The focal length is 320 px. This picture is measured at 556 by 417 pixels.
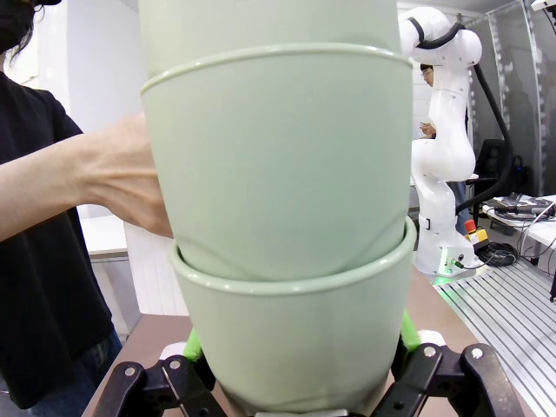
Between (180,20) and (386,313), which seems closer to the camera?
(180,20)

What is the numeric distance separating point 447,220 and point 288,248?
90.0 centimetres

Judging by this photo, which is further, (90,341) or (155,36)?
(90,341)

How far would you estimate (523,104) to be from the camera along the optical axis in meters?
2.592

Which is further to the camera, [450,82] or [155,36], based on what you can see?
[450,82]

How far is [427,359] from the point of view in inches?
3.53

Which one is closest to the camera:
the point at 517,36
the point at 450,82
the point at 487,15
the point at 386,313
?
the point at 386,313

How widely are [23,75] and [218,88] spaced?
2600 millimetres

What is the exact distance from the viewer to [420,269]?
90.9 cm

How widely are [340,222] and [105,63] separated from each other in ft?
8.680

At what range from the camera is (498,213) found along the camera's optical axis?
100.6 cm

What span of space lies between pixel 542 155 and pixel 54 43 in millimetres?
4422

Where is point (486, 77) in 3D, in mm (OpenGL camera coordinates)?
(2604, 1716, -3102)

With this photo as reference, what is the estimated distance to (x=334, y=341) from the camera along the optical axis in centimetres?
8.0

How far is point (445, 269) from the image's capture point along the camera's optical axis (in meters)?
0.849

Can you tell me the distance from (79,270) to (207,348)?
575mm

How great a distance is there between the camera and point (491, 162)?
2.474m

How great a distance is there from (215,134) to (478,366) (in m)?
0.102

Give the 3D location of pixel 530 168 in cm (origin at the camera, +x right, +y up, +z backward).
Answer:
(281.2, 50.7, -272.3)

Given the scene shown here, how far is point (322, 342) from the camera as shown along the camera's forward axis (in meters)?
0.079

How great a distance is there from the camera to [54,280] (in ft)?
1.514

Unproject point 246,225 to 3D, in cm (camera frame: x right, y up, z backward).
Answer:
(-0.8, -0.3, -7.1)

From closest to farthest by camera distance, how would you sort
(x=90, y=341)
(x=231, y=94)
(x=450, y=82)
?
1. (x=231, y=94)
2. (x=90, y=341)
3. (x=450, y=82)
